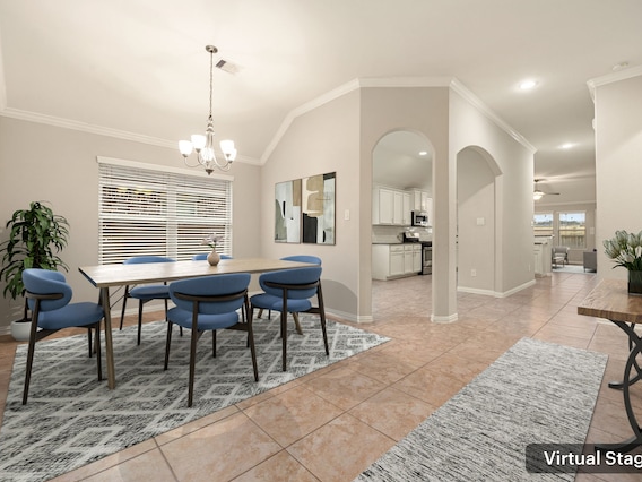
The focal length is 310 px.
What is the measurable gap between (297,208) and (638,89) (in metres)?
4.26

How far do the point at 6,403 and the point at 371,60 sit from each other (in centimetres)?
404

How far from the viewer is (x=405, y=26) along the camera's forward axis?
272cm

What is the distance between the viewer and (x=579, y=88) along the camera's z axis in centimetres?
378

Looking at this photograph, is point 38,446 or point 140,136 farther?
point 140,136

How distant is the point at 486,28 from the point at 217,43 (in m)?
2.51

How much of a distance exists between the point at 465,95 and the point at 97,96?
4448 millimetres

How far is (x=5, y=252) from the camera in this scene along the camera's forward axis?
3.46m

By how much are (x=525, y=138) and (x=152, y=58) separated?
6.13 m

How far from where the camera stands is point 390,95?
3.63 meters

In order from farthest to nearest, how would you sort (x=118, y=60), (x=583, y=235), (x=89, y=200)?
(x=583, y=235) → (x=89, y=200) → (x=118, y=60)

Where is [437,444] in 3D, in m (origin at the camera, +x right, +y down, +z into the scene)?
(0.59, 1.01, 1.51)

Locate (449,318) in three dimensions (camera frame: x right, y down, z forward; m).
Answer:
(1.53, 0.92, 3.58)

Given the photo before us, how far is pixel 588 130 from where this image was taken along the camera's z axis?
207 inches

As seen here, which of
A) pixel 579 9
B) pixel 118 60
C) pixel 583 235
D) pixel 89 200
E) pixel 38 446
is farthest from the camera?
pixel 583 235

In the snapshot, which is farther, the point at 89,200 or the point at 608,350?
the point at 89,200

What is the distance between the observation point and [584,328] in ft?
10.7

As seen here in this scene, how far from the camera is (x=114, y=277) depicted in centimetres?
219

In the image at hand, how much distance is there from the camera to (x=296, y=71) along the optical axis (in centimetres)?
351

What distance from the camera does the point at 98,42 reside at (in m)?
2.99

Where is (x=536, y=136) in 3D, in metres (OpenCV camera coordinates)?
(4.04, -1.96, 5.59)

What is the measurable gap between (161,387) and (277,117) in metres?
3.83

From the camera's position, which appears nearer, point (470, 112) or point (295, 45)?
point (295, 45)
